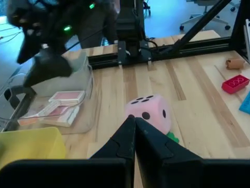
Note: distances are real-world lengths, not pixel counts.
The direct distance between the spot at 55,74 and the spot at 121,147 works out to 10 inches.
The z-distance from the camera to the spot at 22,22 is 10 inches.
From the viewpoint of this photo, the spot at 118,89 is 21 inches away.
The range from the camera to the spot at 55,74 is 11 inches.
The spot at 196,81 sits 20 inches from the camera.
The spot at 10,93 sits 19 inches from the camera.
The spot at 84,14 is at a depth of 12 inches.
